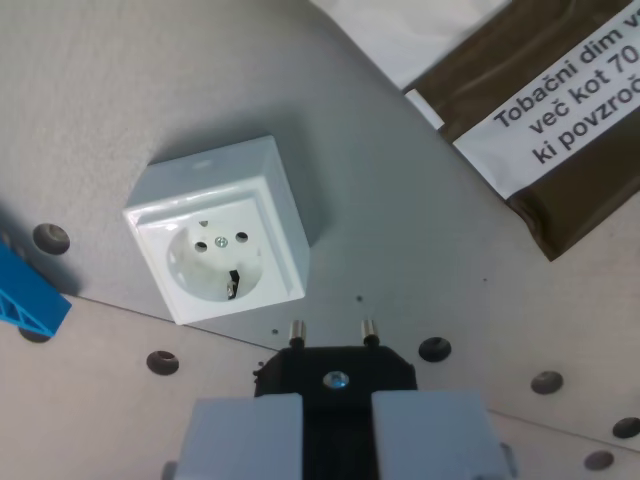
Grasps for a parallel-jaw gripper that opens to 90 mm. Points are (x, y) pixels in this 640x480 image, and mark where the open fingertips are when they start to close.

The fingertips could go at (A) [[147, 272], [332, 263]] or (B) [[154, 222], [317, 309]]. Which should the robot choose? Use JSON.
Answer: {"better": "A", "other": "finger_hits_object"}

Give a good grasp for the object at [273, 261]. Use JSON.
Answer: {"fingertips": [[122, 198], [317, 228]]}

